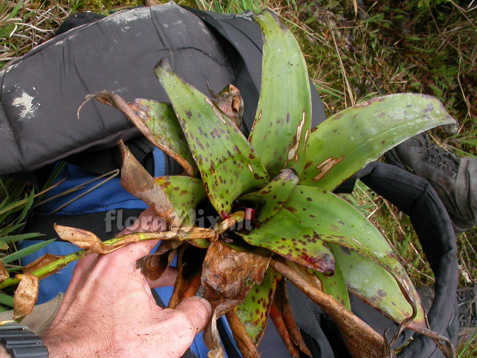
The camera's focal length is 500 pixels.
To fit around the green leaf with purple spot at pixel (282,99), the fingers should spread 3.7 cm.
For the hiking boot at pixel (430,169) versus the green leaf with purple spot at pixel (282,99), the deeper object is the hiking boot.
